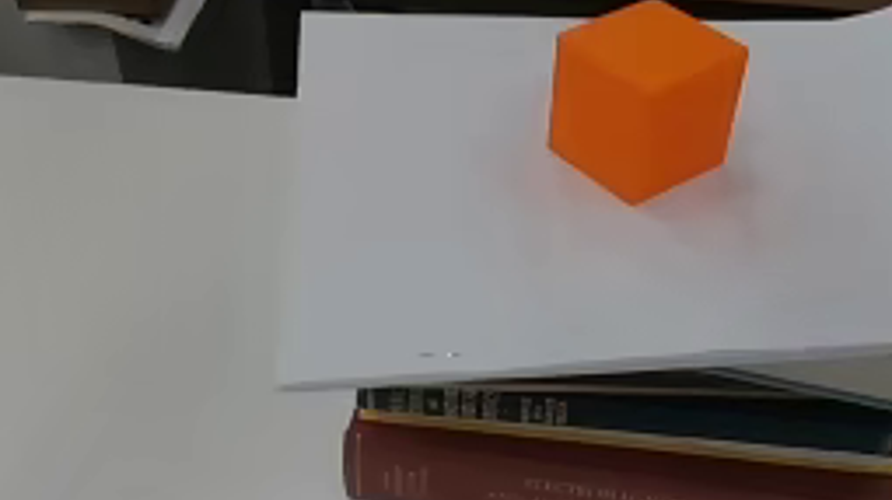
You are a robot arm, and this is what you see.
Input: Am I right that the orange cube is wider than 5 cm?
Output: yep
